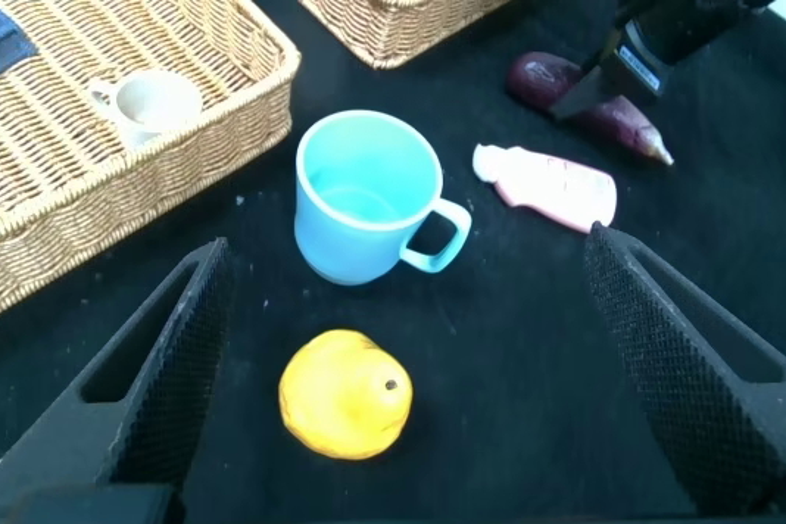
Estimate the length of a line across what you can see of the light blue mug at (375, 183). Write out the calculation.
True span ≈ 9.7 cm
Edges: (365, 111), (389, 270)
Span in the image = sqrt((389 - 365)^2 + (270 - 111)^2) = 161 px
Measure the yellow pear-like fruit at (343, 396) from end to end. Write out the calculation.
True span ≈ 6.9 cm
Edges: (294, 358), (396, 437)
Span in the image = sqrt((396 - 294)^2 + (437 - 358)^2) = 129 px
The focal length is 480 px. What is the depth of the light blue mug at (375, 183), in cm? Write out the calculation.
Depth = focal length * true span / span in the image = 480 * 9.7 / 161 = 28.9 cm
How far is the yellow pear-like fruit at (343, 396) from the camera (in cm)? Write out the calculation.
Depth = focal length * true span / span in the image = 480 * 6.9 / 129 = 25.7 cm
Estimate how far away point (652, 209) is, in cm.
41.9
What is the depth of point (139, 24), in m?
0.38
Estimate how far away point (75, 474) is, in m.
0.06
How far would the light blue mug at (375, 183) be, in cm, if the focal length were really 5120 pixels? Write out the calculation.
Depth = focal length * true span / span in the image = 5120 * 9.7 / 161 = 308.5 cm
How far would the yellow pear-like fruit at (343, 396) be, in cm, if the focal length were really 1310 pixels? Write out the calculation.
Depth = focal length * true span / span in the image = 1310 * 6.9 / 129 = 70.1 cm
